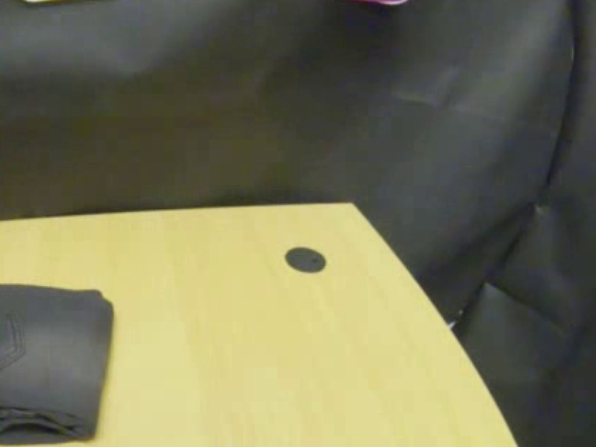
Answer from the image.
In the comparison between point (165, 362) and point (340, 57), the closer to the camera is point (165, 362).
Weighing point (256, 323) against point (370, 427) for camera distance, the nearer is point (370, 427).
From the look of it, point (212, 158) is 64.1 cm from the camera.
The distance of point (256, 323) from point (370, 427) is about 18.3 cm.
The distance between the lens and point (434, 319) is 55.7 cm.
Along the camera's viewing axis, point (246, 328) is 48.9 cm out.
